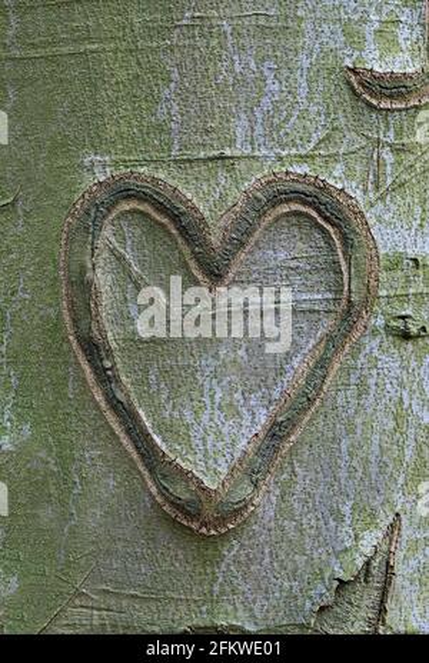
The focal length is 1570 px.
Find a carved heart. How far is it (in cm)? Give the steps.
Pixel: (228, 379)
Edges: (179, 519), (256, 182)
Apparent span = √((256 − 179)² + (519 − 182)²) = 346 px
True span ≈ 19.0 cm
Distance = focal length × true span / apparent span = 1570 × 19.0 / 346 = 86.2 cm
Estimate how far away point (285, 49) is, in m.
0.854
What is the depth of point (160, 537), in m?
0.866
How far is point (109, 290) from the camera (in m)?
0.864
